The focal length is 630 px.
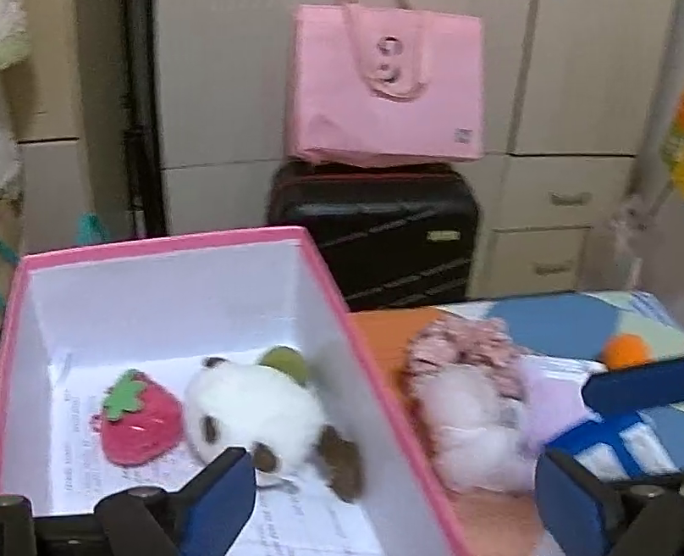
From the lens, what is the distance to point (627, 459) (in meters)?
0.370

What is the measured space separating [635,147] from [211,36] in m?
0.944

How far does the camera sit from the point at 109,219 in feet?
4.350

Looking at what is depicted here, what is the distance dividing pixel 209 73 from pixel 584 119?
769 millimetres

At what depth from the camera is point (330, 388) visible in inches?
16.11

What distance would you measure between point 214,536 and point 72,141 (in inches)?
47.94

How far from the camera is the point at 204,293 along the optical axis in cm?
45.1

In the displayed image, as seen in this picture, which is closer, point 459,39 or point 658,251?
point 459,39

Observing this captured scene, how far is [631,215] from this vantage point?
1.342 meters

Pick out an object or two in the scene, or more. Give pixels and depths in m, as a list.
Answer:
- black suitcase [375,239]: 1.032 m
- white fluffy plush [477,434]: 0.380 m
- red strawberry plush [142,421]: 0.380 m
- pink tote bag [388,86]: 1.005 m

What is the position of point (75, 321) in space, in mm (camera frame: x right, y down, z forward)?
(-194, 30, 431)

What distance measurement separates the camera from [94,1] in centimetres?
108.7

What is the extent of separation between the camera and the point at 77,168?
1203 millimetres

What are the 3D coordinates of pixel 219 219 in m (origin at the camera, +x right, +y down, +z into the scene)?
(-0.237, -0.115, 1.209)

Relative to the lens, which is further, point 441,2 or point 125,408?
point 441,2

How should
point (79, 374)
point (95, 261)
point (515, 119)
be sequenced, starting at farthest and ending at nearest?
point (515, 119) > point (79, 374) > point (95, 261)

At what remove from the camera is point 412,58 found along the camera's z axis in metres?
1.004

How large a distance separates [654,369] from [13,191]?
4.080 feet
